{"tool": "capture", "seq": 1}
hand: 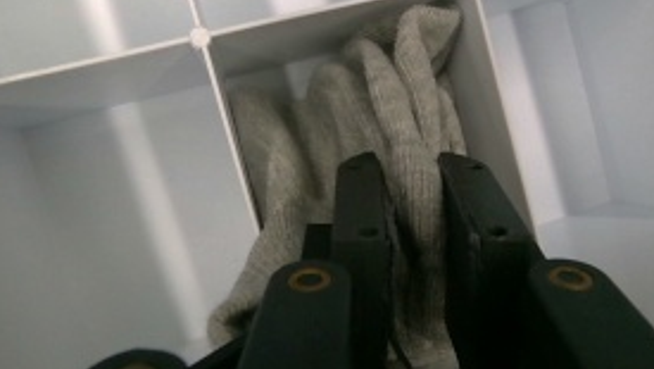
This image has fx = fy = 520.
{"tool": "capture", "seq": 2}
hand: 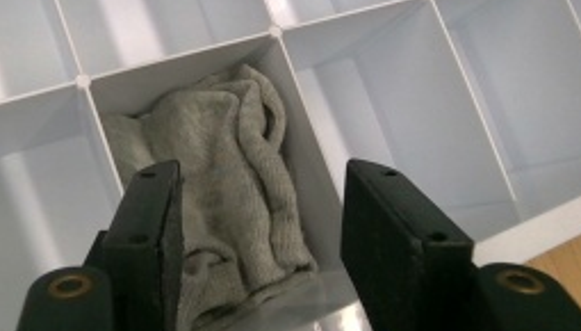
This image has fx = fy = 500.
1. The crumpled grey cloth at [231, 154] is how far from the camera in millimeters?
145 mm.
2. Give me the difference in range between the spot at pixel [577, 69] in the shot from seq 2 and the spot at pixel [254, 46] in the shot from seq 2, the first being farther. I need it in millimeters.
55 mm.
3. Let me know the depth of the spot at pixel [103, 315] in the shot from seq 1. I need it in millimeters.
157 mm.
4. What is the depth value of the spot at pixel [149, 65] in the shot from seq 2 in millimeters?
134 mm.
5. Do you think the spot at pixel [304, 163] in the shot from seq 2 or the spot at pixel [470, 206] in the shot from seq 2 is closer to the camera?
The spot at pixel [304, 163] in the shot from seq 2.
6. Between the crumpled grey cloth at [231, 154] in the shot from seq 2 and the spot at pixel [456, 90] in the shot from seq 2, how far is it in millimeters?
85 mm.
